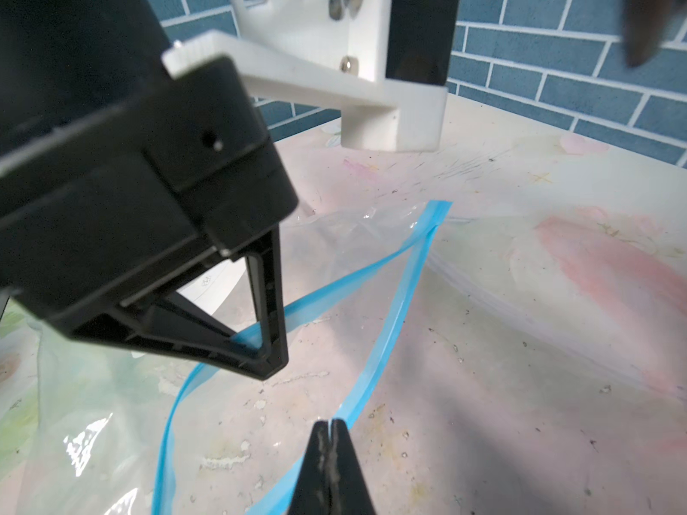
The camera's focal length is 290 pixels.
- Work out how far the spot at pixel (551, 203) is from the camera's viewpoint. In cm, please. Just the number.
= 32.5
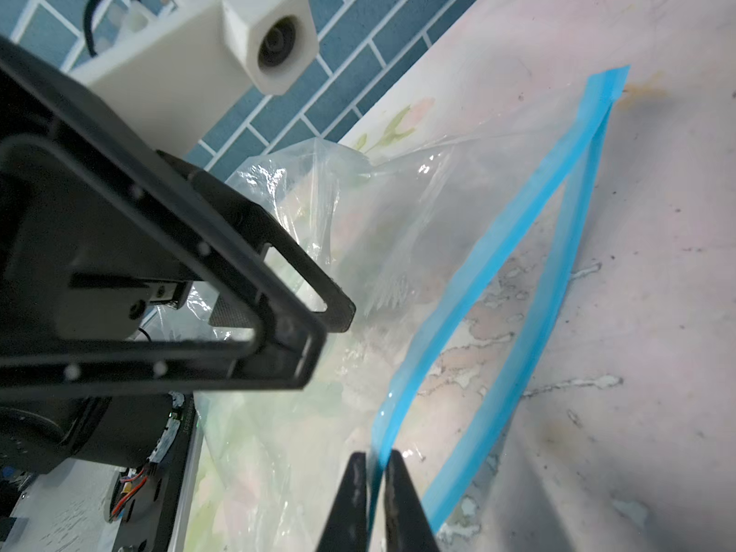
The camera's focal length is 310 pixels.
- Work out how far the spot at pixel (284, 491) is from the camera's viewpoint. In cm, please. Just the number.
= 17.8
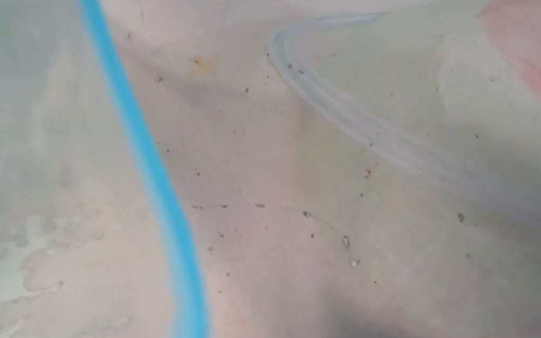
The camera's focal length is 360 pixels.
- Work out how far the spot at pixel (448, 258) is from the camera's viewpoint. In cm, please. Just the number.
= 14.1
